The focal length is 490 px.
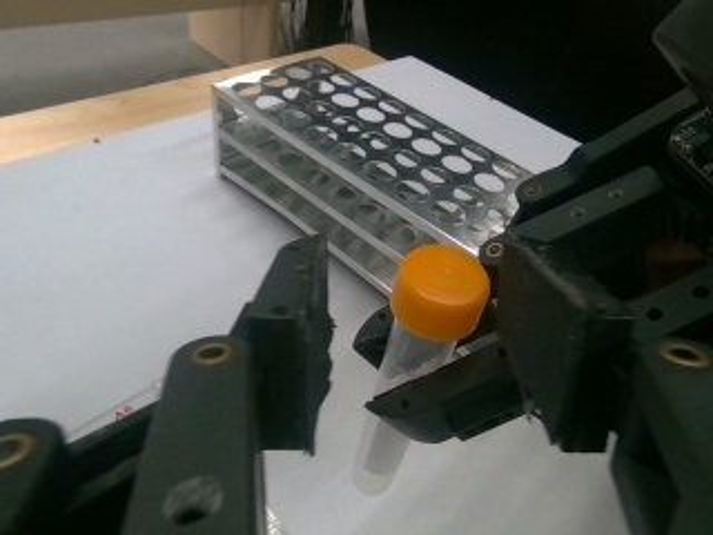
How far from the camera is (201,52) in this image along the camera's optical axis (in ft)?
7.053

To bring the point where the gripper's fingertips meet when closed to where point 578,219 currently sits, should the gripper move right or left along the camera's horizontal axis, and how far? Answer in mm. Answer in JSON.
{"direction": "right", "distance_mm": 50}

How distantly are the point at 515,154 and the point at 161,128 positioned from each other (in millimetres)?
324

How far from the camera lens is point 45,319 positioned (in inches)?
10.08

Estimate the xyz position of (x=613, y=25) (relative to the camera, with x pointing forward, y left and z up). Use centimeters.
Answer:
(93.8, -50.8, 47.7)

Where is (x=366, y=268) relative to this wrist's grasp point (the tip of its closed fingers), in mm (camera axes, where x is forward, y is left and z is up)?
(185, 6, 1)

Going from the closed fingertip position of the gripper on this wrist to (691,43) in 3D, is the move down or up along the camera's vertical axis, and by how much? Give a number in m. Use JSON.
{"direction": "up", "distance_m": 0.052}

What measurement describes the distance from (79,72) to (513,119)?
1.924m

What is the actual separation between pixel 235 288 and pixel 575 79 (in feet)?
3.341

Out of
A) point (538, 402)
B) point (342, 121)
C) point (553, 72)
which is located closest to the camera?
point (538, 402)

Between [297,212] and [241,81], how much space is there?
99mm

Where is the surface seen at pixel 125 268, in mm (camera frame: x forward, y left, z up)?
(290, 137, -1)

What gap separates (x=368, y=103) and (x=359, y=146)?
0.190 ft

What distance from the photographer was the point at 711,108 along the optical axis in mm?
114

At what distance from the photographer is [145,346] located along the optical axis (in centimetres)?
25.5

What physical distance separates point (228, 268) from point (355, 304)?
8.2 centimetres

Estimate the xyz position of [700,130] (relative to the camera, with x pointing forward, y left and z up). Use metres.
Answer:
(0.116, -0.085, 0.034)

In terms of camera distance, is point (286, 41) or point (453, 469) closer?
point (453, 469)

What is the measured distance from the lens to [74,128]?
0.419 m

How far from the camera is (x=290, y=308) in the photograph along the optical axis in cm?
7.7

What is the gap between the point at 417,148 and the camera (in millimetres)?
297

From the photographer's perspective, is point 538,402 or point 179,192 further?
point 179,192

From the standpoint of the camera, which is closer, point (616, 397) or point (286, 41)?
point (616, 397)

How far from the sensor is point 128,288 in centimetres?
27.9

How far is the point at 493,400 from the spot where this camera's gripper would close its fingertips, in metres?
0.038

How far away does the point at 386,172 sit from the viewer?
0.890ft

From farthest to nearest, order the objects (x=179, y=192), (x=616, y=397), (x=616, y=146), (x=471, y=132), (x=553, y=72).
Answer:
(x=553, y=72) → (x=471, y=132) → (x=179, y=192) → (x=616, y=146) → (x=616, y=397)
